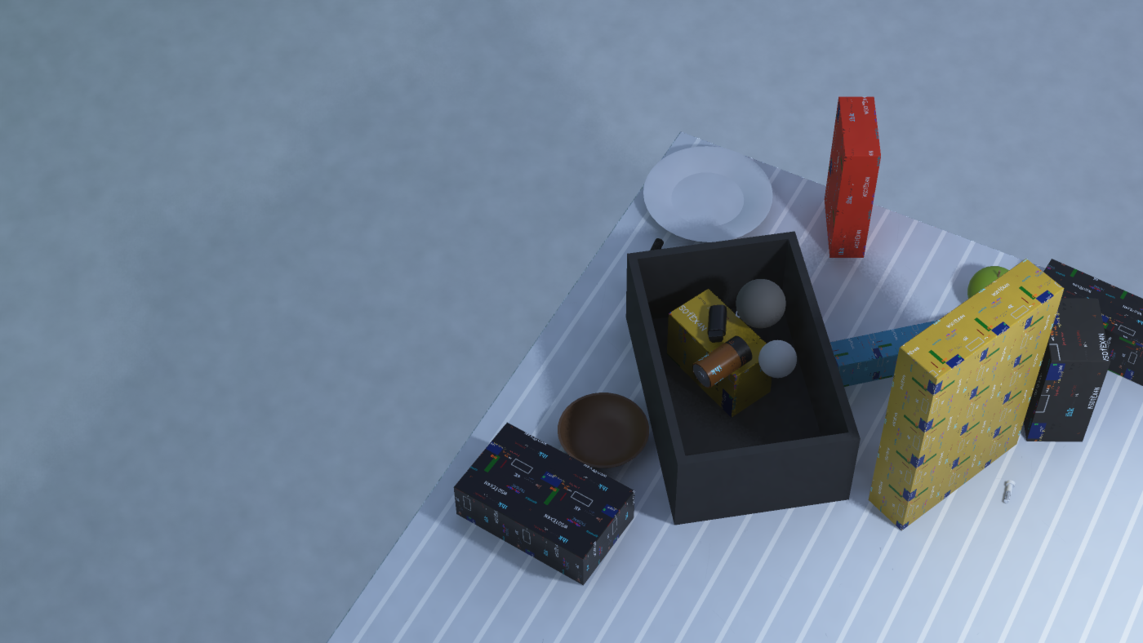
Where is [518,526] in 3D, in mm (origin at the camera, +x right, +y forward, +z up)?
(-57, 2062, -223)

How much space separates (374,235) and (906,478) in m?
1.41

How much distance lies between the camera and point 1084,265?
10.399 feet

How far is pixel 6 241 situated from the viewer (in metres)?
3.23

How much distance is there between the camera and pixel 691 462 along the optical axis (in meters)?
2.03

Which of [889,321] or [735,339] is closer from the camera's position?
[735,339]

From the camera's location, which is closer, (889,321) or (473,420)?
(889,321)

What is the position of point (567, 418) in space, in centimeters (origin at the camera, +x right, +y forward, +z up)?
(-0.4, 219.0, -11.2)

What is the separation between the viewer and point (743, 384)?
7.113 feet

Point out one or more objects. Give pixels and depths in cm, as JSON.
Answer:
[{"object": "plug", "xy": [717, 323], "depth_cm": 216.8}, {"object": "battery", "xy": [722, 361], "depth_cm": 211.8}]

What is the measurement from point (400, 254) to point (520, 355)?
11.75 inches

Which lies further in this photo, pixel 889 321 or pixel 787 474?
pixel 889 321

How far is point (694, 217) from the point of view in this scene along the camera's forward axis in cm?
239.6

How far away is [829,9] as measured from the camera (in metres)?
3.56

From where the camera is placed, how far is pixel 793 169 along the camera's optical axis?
10.867 feet

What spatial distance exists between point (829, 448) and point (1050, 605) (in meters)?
0.29

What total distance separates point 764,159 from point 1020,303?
4.631 feet

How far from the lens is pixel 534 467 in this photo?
2.10 m
